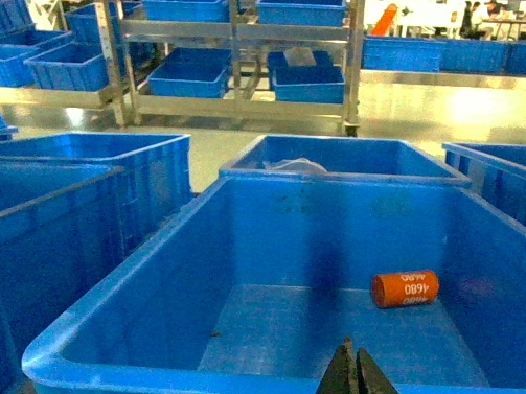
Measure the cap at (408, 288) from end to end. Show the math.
Real size: about 8.9 cm
Edges: (371, 292), (439, 286)
Size in pixels = sqrt((439 - 371)^2 + (292 - 286)^2) = 68 px
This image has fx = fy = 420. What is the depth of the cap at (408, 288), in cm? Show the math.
Distance from the camera = focal length * real size / size in pixels = 420 * 8.9 / 68 = 55.0 cm
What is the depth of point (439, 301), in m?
0.569
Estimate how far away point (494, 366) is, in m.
0.403
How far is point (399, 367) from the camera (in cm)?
44.8
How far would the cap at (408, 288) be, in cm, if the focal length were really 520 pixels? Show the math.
Distance from the camera = focal length * real size / size in pixels = 520 * 8.9 / 68 = 68.1 cm
